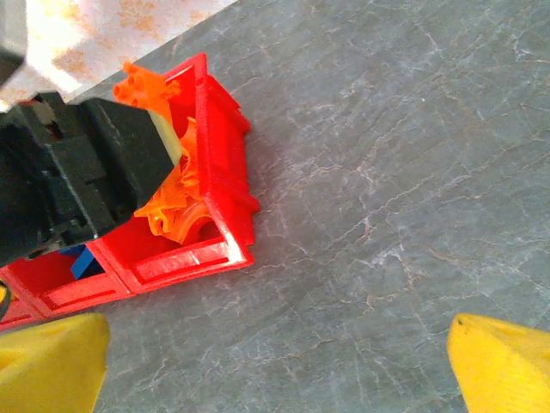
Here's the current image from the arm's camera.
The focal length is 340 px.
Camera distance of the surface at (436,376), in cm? That's 20.2 centimetres.
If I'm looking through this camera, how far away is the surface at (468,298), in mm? Its depth is about 208 millimetres.
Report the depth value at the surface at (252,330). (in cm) Estimated at 26.6 centimetres.
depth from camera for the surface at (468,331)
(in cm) Maybe 8.4 centimetres.
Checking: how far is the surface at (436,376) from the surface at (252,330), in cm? About 13.3 centimetres.
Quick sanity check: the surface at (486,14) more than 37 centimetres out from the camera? no
